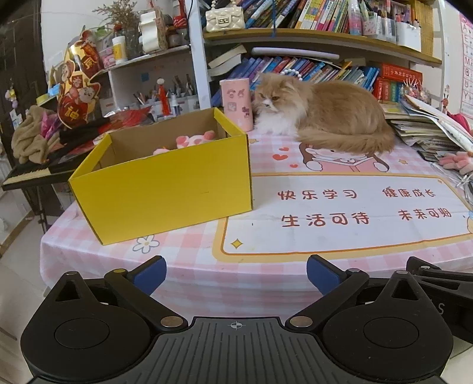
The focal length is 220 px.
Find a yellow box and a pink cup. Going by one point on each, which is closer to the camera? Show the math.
Yellow box: at (165, 198), depth: about 27.4 cm
Pink cup: at (236, 103), depth: about 58.1 cm
Compare the depths: 27.4 < 58.1
Closer: yellow box
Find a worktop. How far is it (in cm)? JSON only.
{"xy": [189, 265], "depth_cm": 25.3}
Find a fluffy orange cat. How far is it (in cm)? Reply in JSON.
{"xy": [328, 118], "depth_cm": 50.8}
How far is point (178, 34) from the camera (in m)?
0.628
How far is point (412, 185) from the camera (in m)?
0.347
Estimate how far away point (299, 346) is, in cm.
4.9
